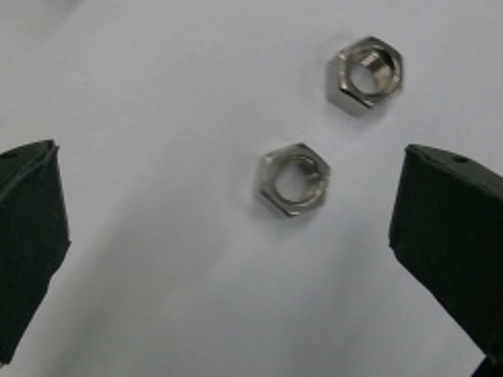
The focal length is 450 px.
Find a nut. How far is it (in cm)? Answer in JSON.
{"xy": [365, 69], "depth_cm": 14.8}
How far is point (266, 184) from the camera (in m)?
0.14
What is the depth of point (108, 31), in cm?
14.4
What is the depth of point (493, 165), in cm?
15.2
